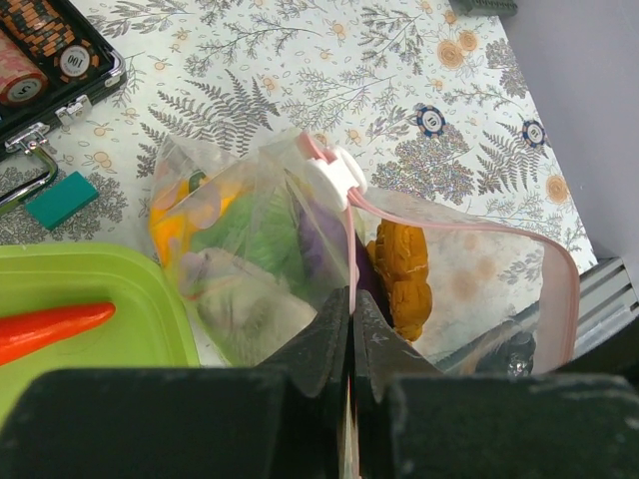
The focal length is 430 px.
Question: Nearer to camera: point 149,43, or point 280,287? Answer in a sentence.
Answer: Point 280,287 is in front.

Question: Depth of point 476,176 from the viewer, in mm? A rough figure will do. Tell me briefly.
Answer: Depth: 537 mm.

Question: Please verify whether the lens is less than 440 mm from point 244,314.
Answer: yep

